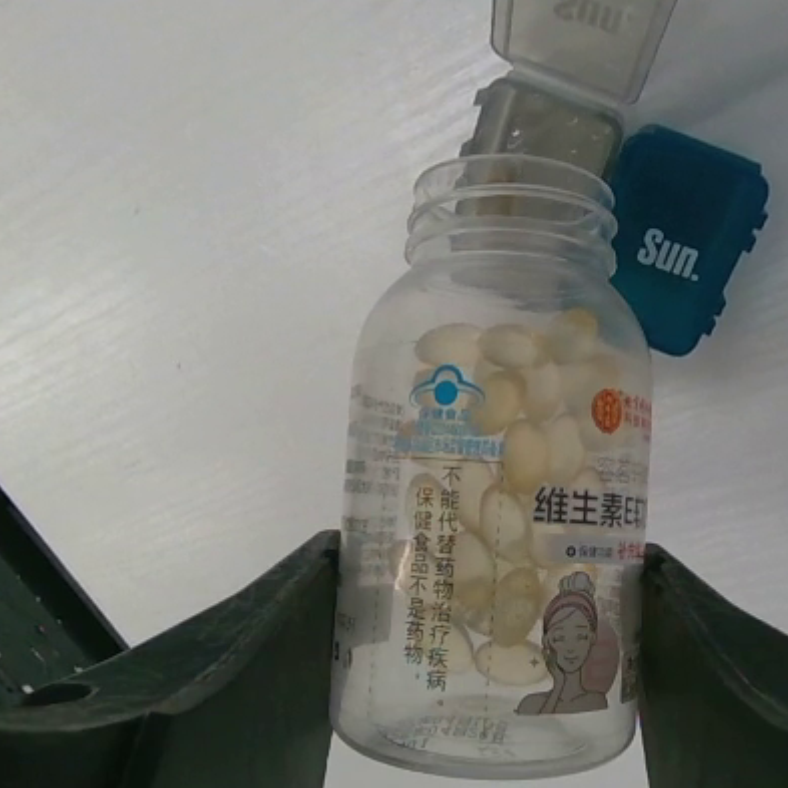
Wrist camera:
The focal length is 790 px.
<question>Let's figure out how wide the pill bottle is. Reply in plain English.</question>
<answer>Best guess: 45 millimetres.</answer>
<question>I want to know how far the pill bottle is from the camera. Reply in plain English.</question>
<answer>Looks like 106 millimetres.</answer>
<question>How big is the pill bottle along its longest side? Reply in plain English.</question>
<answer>close to 89 millimetres</answer>
